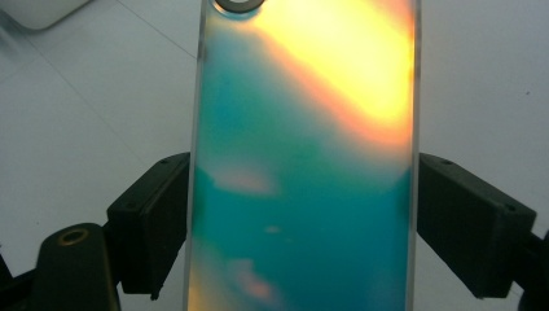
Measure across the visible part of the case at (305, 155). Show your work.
True size ≈ 6.7 cm
Endpoints: (191, 153), (415, 157)
Apparent size = √((415 - 191)² + (157 - 153)²) = 224 px
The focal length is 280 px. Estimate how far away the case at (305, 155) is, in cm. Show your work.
Distance = focal length · true size / apparent size = 280 · 6.7 / 224 = 8.4 cm
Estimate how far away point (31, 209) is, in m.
0.206
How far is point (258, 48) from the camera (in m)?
0.087
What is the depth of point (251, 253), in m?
0.082
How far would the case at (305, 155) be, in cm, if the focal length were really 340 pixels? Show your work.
Distance = focal length · true size / apparent size = 340 · 6.7 / 224 = 10.2 cm
